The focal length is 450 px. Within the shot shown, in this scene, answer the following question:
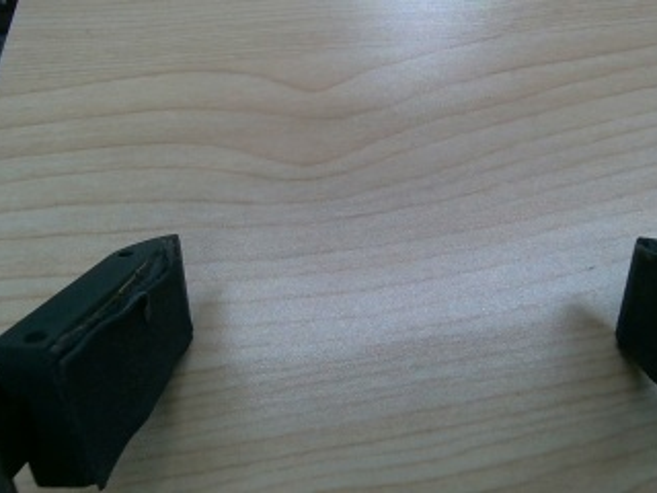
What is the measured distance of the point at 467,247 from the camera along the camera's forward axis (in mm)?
104

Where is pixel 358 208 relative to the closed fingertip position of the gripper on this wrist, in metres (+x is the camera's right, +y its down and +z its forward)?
(-0.010, -0.011, -0.001)

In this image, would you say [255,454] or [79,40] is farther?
[79,40]

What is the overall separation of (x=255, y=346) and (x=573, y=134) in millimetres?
98

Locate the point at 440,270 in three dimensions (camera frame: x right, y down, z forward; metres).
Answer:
(0.026, 0.005, 0.102)

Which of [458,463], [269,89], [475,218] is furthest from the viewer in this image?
[269,89]

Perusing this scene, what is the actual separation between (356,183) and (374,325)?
0.04m

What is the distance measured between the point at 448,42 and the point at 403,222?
62 mm

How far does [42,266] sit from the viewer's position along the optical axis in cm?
10.9

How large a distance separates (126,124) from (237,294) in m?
0.06

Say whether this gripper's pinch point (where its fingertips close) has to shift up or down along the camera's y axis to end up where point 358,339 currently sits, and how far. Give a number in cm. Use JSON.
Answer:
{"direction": "down", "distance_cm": 1.8}

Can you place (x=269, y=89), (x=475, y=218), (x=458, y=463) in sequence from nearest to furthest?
(x=458, y=463) → (x=475, y=218) → (x=269, y=89)

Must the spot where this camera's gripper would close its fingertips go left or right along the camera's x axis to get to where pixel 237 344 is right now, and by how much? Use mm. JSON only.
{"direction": "left", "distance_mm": 37}

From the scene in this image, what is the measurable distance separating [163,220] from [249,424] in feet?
0.17

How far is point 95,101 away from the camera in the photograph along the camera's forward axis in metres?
0.13

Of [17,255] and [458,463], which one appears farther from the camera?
[17,255]

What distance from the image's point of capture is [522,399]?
0.292ft

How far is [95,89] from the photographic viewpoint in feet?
0.43

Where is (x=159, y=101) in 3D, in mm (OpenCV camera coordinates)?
(-47, -40, 128)

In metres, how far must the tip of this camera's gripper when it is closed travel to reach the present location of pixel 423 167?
0.02

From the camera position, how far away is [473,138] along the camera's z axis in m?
0.12

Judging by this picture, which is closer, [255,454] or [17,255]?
[255,454]

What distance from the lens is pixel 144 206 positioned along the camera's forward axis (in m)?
0.11

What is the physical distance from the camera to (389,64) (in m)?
0.13

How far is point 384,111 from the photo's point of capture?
121mm

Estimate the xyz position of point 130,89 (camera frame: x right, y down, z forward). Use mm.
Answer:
(-56, -45, 130)

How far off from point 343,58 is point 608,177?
0.261 ft
